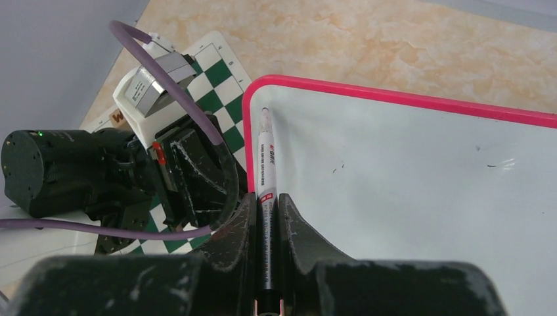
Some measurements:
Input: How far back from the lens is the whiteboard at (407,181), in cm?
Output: Close to 19 cm.
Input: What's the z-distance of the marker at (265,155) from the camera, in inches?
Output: Roughly 6 in.
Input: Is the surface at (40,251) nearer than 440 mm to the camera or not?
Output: Yes
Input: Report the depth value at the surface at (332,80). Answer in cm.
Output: It's 40 cm away.
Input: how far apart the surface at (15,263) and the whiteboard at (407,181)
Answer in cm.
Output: approx 30 cm
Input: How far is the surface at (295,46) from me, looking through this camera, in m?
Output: Its depth is about 0.43 m.
